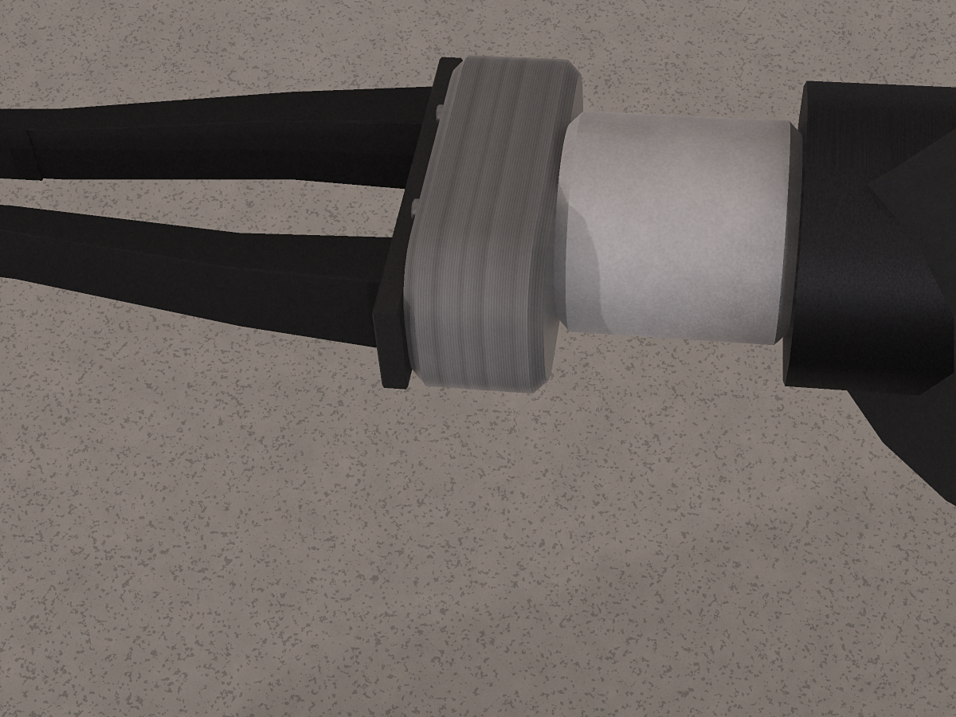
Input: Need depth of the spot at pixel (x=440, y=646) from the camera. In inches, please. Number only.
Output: 64.6
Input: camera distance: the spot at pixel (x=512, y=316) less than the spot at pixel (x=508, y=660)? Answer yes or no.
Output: Yes.
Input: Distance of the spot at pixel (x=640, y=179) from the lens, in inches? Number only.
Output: 14.5
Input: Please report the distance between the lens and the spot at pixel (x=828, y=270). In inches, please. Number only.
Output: 14.0
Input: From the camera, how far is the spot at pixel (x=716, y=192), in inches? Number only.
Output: 14.4
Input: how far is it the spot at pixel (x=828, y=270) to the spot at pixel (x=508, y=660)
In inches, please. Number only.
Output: 51.8
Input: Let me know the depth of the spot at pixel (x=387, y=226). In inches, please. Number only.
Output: 76.3
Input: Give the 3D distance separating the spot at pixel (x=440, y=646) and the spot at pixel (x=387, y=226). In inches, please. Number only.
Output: 20.8
